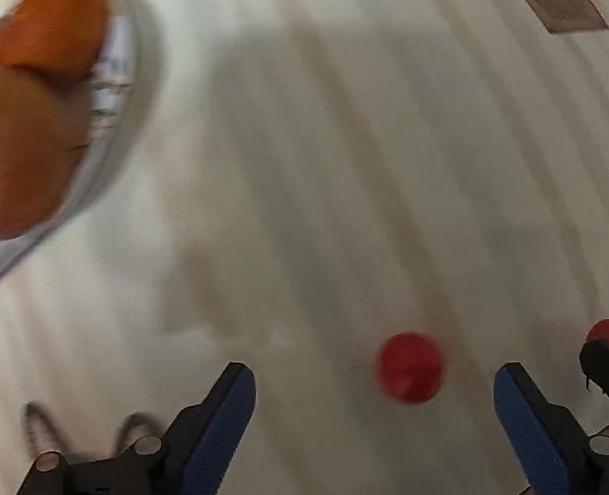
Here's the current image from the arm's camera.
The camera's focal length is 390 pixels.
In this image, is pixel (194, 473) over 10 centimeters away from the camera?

No.

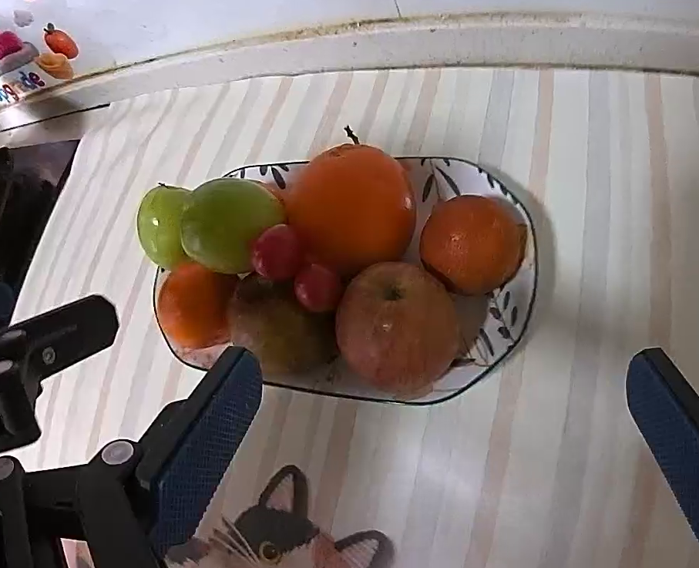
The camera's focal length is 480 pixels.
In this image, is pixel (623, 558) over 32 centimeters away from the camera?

No.

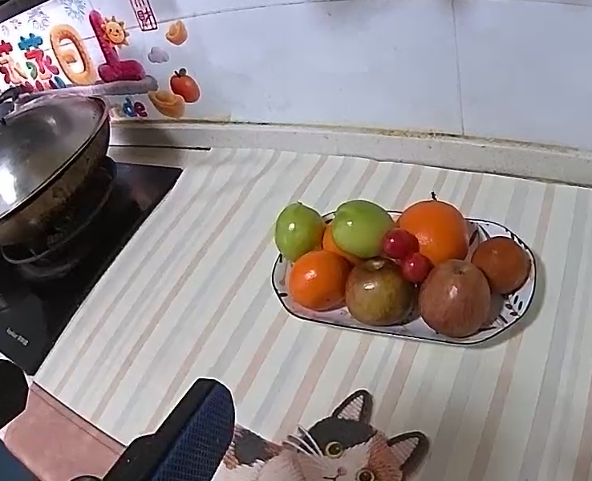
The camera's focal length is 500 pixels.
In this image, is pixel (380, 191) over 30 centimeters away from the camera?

Yes.

